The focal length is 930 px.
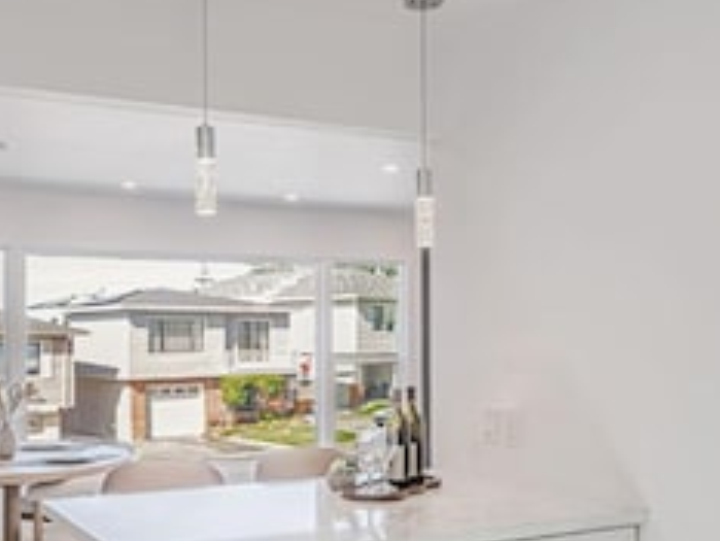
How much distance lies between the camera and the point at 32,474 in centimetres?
423

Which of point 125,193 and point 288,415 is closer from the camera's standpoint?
point 125,193

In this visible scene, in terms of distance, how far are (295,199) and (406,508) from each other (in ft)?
16.3

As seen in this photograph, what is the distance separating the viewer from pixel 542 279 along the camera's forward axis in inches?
114

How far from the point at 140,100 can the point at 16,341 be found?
3995mm

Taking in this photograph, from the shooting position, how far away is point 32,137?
15.5ft

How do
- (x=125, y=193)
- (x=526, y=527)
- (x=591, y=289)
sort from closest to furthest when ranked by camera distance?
(x=526, y=527) < (x=591, y=289) < (x=125, y=193)

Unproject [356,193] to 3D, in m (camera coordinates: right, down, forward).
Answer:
(-0.05, -0.56, 7.02)

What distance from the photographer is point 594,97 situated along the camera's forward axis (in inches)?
109

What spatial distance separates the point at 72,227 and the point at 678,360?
4.90m

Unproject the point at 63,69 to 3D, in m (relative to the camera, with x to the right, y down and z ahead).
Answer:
(-0.84, -0.56, 2.60)

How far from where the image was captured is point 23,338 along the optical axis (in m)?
6.21

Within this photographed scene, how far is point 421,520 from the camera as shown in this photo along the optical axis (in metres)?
2.30

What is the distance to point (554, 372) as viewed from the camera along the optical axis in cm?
284

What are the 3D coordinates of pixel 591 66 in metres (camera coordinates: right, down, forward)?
(0.64, -0.57, 2.78)

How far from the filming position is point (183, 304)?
23.9 ft

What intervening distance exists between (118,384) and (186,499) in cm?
457

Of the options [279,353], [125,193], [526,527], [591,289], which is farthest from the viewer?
[279,353]

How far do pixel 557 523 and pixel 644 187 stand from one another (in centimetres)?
92

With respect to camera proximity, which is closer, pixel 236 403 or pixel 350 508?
pixel 350 508

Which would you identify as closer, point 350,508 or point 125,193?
point 350,508

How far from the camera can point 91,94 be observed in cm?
264

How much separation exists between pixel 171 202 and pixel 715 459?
203 inches
